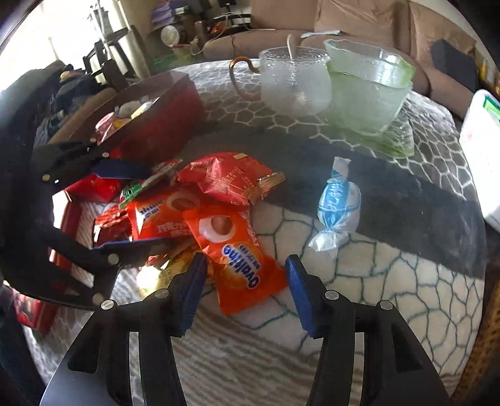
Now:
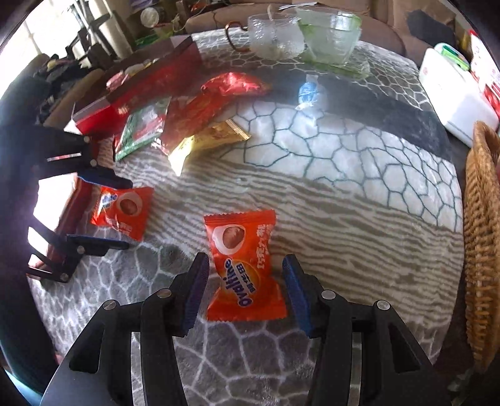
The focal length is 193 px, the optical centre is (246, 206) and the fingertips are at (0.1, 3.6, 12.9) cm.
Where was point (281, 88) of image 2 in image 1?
[297, 177]
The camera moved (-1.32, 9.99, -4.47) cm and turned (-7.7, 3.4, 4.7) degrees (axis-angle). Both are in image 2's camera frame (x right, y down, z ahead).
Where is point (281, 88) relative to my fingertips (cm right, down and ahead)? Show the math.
Match in image 1: (297, 177)
Lens distortion: too large to triangulate
Depth ≈ 21.1 cm
Right of the camera ≈ 4.6 cm
Down from the camera ≈ -15.3 cm
Offset = (right, down, depth) − fingertips = (4.6, -15.3, 21.1) − (0.1, 3.6, 12.9) = (4.5, -18.9, 8.2) cm
Between the fingers? no
